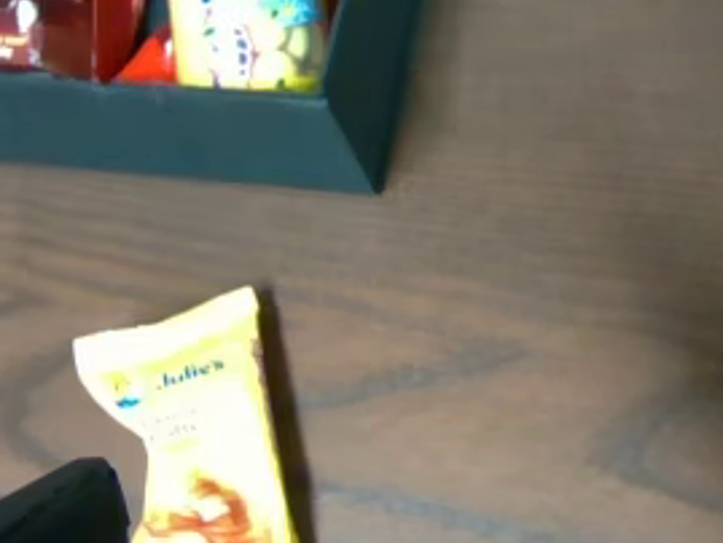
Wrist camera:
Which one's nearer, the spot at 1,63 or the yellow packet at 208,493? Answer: yellow packet at 208,493
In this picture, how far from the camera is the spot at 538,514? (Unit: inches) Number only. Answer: 12.1
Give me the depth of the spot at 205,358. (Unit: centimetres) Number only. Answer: 33.2
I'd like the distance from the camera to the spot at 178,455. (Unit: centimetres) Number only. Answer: 32.0
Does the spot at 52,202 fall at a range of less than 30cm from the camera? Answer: No
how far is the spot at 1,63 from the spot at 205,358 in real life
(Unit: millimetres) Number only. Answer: 146
